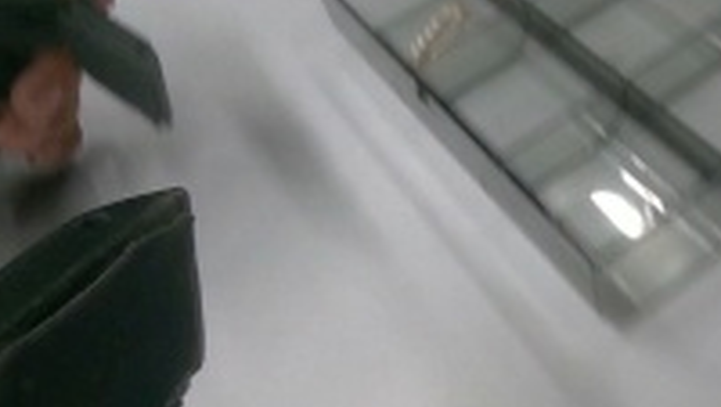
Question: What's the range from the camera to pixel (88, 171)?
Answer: 34.9 centimetres

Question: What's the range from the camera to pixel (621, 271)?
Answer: 21.0 centimetres

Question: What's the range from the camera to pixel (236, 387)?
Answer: 26.5 centimetres

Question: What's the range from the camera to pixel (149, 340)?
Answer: 8.3 centimetres

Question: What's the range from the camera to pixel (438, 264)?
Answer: 26.8 centimetres

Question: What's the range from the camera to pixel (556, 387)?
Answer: 23.0 centimetres

